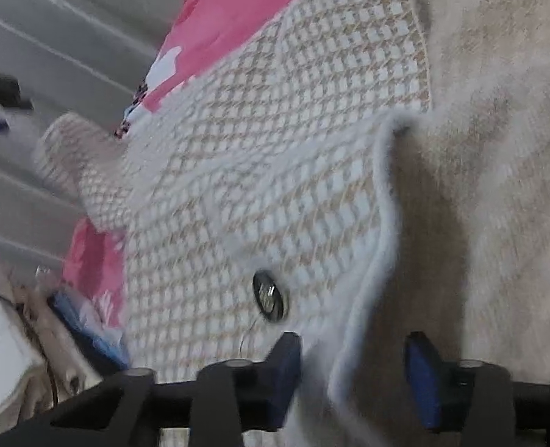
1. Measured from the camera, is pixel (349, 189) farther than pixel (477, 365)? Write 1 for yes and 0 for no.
1
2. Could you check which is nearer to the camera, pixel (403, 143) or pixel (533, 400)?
pixel (533, 400)
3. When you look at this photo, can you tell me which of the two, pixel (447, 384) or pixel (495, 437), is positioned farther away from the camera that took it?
pixel (447, 384)
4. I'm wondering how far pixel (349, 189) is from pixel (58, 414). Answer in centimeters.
approx. 11.9 centimetres
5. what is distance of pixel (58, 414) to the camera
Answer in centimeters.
approx. 7.7 centimetres
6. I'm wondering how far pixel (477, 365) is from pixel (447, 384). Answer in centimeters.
approx. 1.1 centimetres
